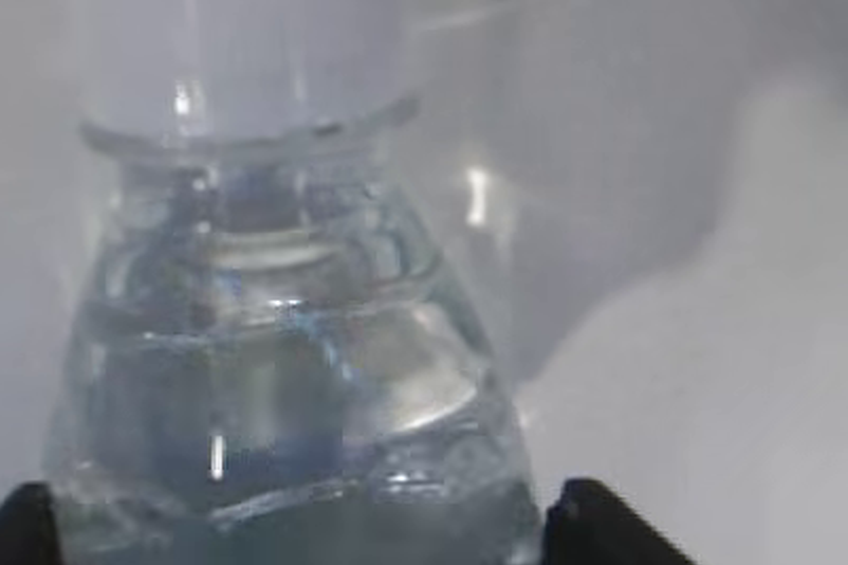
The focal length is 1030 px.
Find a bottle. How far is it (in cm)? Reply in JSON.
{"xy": [297, 513], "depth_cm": 12.0}
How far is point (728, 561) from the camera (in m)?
0.161
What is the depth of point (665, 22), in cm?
12.7
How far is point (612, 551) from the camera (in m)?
0.098
